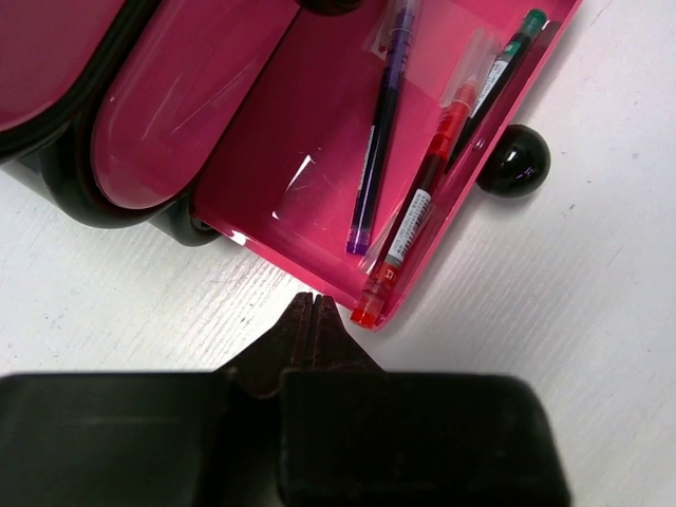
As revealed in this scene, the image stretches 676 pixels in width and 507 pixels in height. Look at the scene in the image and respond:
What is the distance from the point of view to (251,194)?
194 millimetres

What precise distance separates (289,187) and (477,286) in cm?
10.0

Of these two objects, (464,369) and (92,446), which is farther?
(464,369)

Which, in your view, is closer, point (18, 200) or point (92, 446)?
point (92, 446)

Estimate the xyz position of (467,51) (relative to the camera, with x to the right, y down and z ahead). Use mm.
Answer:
(62, -94, 187)

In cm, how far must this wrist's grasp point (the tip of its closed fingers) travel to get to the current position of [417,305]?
6.6

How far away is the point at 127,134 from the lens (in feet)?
0.333

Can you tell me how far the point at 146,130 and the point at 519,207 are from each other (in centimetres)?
16.2

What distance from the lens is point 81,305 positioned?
0.705ft

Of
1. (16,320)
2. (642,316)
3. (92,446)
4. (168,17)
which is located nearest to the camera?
(92,446)

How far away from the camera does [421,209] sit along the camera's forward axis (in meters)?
0.161

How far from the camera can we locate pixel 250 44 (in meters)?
0.126

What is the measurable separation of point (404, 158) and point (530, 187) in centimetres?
5.6

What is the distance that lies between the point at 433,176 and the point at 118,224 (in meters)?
0.114

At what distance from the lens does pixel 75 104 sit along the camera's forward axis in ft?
0.281

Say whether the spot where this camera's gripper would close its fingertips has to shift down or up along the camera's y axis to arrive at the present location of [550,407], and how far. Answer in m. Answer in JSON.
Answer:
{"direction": "down", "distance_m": 0.051}

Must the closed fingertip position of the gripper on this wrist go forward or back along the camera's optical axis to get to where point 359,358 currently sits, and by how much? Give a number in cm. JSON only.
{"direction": "back", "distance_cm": 6.1}

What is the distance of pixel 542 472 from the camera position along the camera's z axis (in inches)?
1.15

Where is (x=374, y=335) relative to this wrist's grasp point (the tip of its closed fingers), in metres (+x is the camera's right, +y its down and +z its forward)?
(0.026, 0.020, 0.048)

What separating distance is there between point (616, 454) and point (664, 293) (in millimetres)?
75

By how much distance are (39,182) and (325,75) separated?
0.452 ft

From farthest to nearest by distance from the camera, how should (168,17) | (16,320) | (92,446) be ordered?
(16,320), (168,17), (92,446)

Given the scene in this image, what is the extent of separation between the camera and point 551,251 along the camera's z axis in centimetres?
19.1

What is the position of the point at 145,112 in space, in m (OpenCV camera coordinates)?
(-0.046, -0.036, 0.103)

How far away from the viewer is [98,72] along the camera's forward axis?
8.6cm

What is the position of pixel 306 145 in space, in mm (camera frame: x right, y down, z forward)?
(-11, -53, 196)

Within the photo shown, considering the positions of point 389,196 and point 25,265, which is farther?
point 25,265
